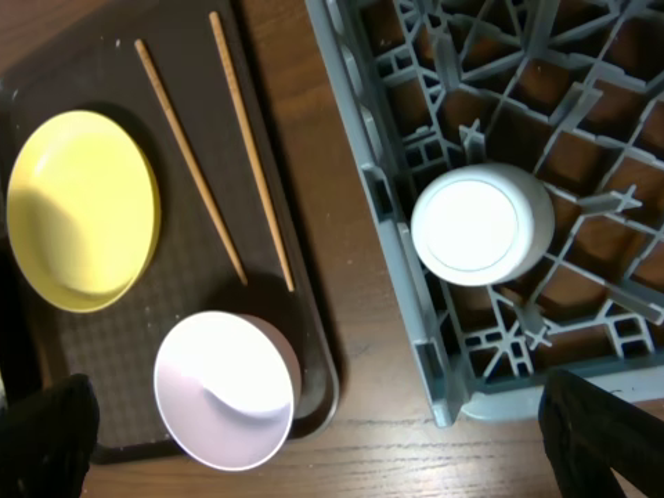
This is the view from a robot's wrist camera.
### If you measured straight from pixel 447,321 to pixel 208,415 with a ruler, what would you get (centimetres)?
Around 21.3 centimetres, point to point.

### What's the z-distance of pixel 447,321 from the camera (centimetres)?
Somewhere near 29.4 centimetres.

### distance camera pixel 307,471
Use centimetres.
Depth: 36.4 centimetres.

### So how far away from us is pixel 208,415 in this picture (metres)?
About 0.368 metres from the camera.

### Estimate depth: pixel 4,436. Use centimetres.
That's 6.7 centimetres.

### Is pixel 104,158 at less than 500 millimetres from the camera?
Yes.

